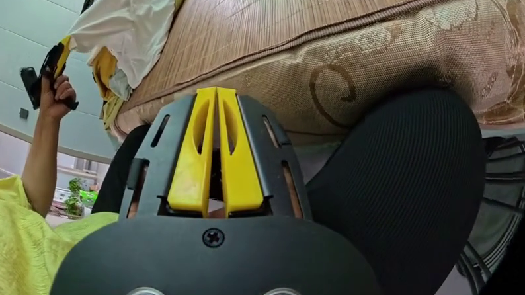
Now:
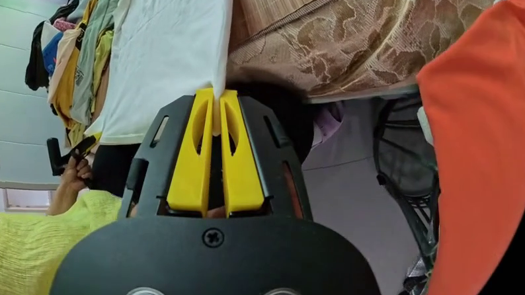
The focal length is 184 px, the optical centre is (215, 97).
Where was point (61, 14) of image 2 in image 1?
out of view
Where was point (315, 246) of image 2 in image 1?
on the gripper
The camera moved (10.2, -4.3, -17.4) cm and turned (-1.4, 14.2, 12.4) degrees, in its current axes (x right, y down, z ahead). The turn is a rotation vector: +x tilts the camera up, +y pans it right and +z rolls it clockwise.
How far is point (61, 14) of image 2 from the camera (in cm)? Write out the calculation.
Same point in image 1: out of view, so can't triangulate
Estimated depth ~ 80.5 cm
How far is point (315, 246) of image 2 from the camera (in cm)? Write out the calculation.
Same point in image 1: it moves with the camera, so can't triangulate
Estimated depth ~ 4.0 cm
